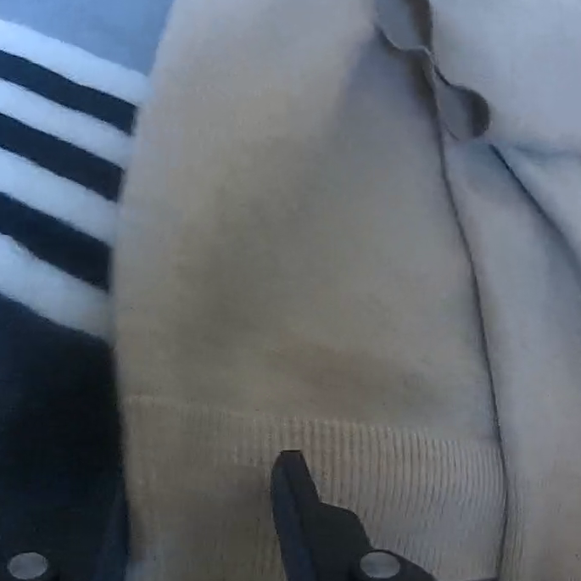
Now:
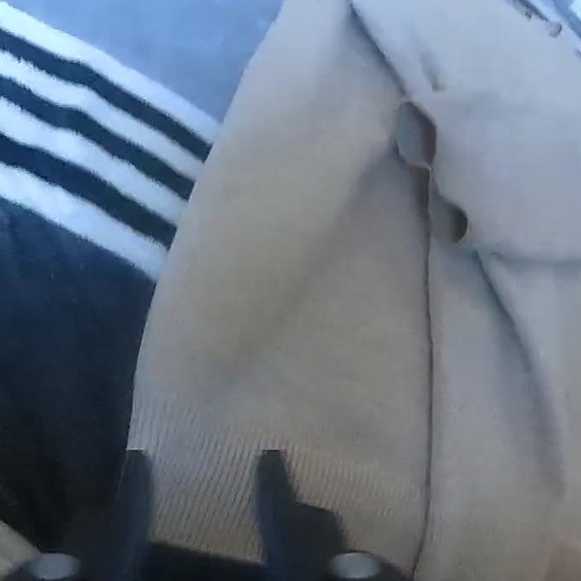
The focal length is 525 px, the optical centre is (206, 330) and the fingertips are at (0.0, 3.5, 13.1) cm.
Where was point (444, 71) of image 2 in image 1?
out of view
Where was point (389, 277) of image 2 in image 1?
[405, 190]
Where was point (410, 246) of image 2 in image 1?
[420, 149]
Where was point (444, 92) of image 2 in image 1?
out of view
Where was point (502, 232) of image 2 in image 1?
[522, 119]
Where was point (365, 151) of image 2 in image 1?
[345, 45]
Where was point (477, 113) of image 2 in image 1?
out of view
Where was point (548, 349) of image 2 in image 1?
out of view
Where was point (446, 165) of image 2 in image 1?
[446, 43]
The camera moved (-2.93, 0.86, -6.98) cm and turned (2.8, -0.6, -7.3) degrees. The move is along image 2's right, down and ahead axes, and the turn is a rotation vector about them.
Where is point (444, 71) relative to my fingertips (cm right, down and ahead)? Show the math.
In image 1: out of view, so can't triangulate
Depth: about 26.1 cm
Right of the camera: about 14.2 cm
Down from the camera: about -15.4 cm
From the fingertips = (right, down, depth) - fingertips = (14.2, -15.4, 26.1) - (0.0, 3.5, 13.1) = (14.2, -18.9, 13.0) cm
Between the fingers? no
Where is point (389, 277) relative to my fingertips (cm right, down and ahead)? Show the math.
In image 1: (405, 190)
Lens distortion: too large to triangulate
Depth: about 21.9 cm
Right of the camera: about 8.0 cm
Down from the camera: about -2.3 cm
From the fingertips = (right, down, depth) - fingertips = (8.0, -2.3, 21.9) - (0.0, 3.5, 13.1) = (8.0, -5.8, 8.8) cm
Between the fingers? no
